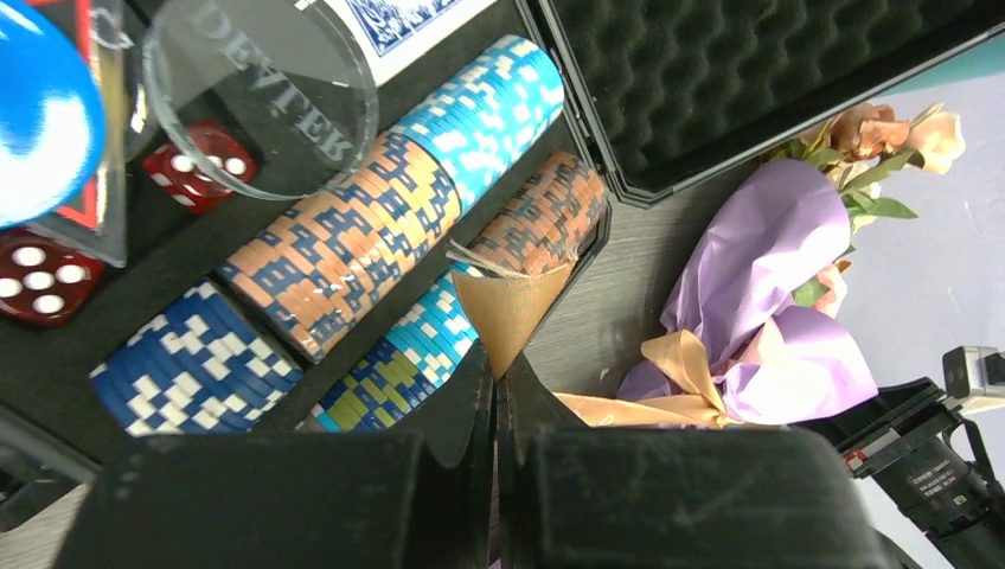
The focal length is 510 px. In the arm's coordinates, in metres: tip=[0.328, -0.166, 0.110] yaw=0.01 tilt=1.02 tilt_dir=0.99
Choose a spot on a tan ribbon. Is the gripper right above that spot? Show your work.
Tan ribbon: at (511, 311)
Going straight down, the gripper lands at: (426, 333)
Gap right in the picture: about -0.025 m (measured in the arm's xy plane; from this camera angle, the point appears right of the landing spot)
Gap up in the picture: about 0.016 m
Picture right, in the arm's axes = (cos(yaw), sin(yaw)) = (cos(0.01), sin(0.01)) = (1.000, 0.010)
Picture up, in the arm's axes = (-sin(yaw), cos(yaw)) = (-0.010, 1.000)
Move = gap right * picture right + gap up * picture up = -0.025 * (1.000, 0.010) + 0.016 * (-0.010, 1.000) = (-0.025, 0.016) m
Target = tip + move = (0.328, -0.166) + (-0.025, 0.016) = (0.303, -0.150) m
Distance to move = sqrt((-0.025)^2 + 0.016^2) = 0.030 m
Lined up (within 0.02 m)? 0.030 >= 0.02, so no
